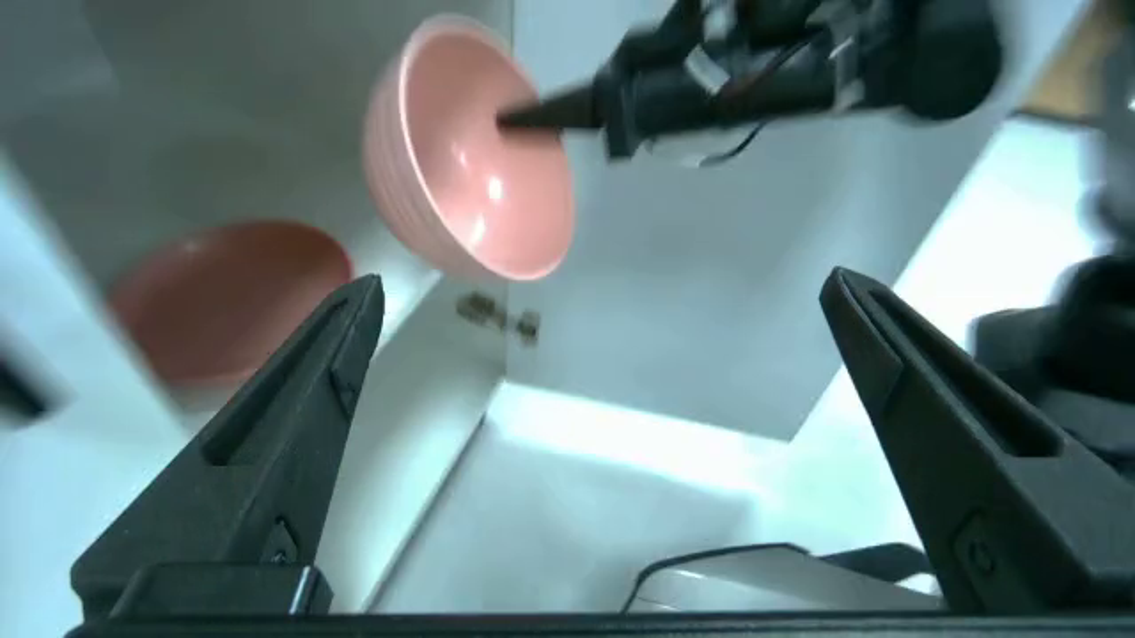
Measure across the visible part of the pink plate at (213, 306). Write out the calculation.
True size ≈ 15.5 cm
Edge pixels: (145, 354), (321, 232)
Size in pixels = sqrt((321 - 145)^2 + (354 - 232)^2) = 214 px
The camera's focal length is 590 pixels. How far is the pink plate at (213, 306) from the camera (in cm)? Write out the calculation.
Distance from the camera = focal length * true size / size in pixels = 590 * 15.5 / 214 = 42.7 cm
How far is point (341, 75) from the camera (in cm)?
55.8
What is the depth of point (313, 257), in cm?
47.2
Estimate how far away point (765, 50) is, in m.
0.326
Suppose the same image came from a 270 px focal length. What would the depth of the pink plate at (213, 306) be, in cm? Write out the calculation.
Distance from the camera = focal length * true size / size in pixels = 270 * 15.5 / 214 = 19.6 cm
